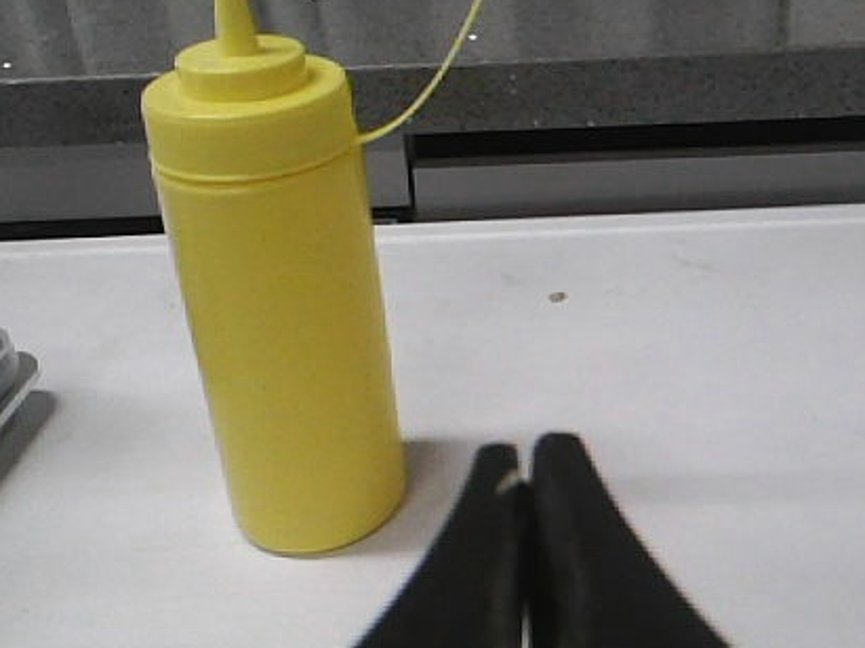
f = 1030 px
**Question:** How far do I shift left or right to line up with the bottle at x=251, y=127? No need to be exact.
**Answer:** The lateral move that lines the hand up with the bottle at x=251, y=127 is 8 centimetres left.

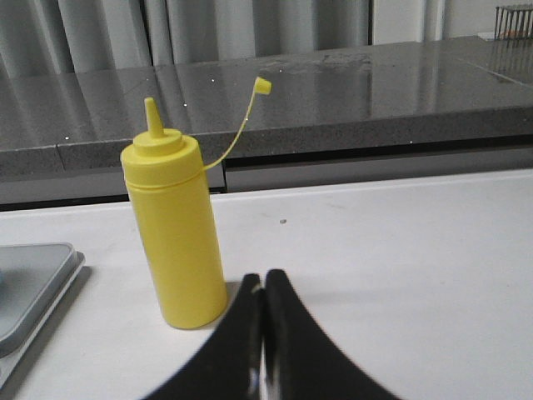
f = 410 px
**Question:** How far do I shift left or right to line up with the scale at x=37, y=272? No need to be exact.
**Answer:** The lateral move that lines the hand up with the scale at x=37, y=272 is 23 centimetres left.

